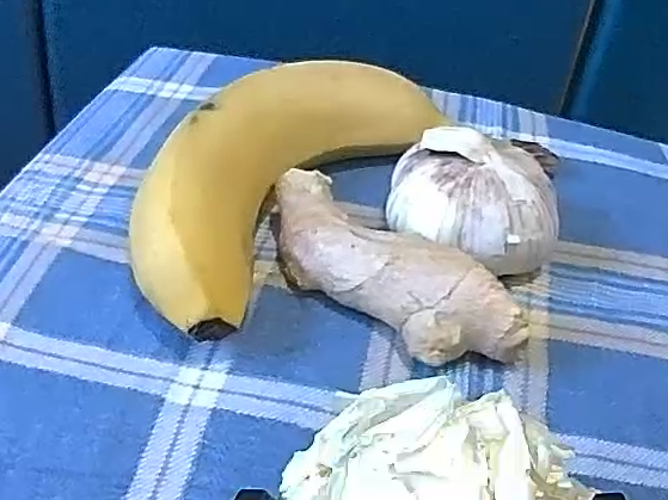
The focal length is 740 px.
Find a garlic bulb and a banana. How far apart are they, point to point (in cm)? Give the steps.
Garlic bulb: pixel (464, 189), depth ≈ 21.6 cm
Banana: pixel (264, 124), depth ≈ 22.4 cm
Offset in the image plane ≈ 6.7 cm
Depth offset = 22.4 - 21.6 = 0.8 cm
Straight-line distance = √(offset in the image plane² + depth offset²) = √(6.7² + 0.8²) = 6.7 cm
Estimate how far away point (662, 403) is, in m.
0.21
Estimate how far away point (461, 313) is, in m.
0.20
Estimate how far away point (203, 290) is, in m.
0.18
